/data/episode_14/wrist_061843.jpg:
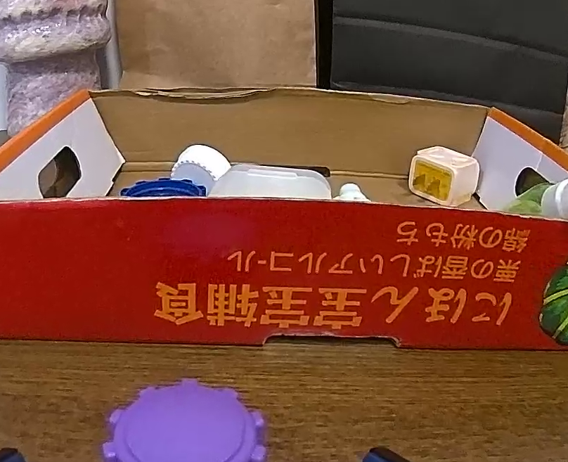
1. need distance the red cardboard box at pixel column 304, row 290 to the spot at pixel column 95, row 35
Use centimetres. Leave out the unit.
39.4
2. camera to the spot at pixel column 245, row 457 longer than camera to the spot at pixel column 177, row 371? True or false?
False
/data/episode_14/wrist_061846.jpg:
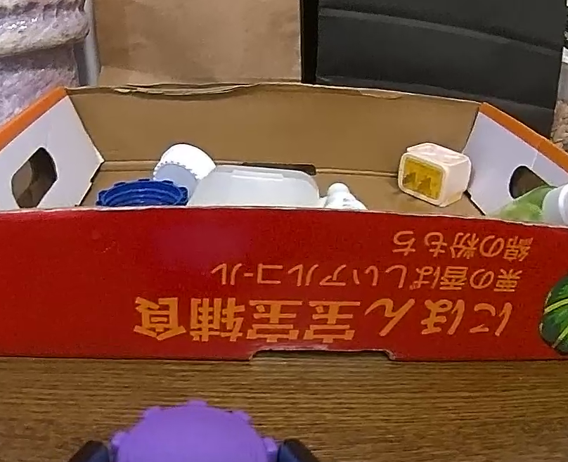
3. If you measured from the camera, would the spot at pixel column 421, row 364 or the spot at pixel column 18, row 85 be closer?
spot at pixel column 421, row 364
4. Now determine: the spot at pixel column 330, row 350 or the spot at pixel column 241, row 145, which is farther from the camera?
spot at pixel column 241, row 145
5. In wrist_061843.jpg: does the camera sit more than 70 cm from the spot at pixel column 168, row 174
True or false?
False
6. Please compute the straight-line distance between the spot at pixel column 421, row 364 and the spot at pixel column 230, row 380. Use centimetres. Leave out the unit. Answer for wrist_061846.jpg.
8.2
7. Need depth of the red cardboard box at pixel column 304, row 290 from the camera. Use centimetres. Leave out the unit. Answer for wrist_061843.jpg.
20.9
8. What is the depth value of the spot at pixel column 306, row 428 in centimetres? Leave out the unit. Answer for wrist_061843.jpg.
18.4
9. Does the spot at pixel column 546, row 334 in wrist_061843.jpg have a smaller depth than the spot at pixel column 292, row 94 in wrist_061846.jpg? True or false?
True
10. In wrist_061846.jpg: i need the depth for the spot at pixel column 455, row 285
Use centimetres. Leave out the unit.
19.8
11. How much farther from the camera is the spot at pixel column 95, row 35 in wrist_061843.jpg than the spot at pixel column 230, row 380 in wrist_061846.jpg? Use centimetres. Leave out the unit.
27.4
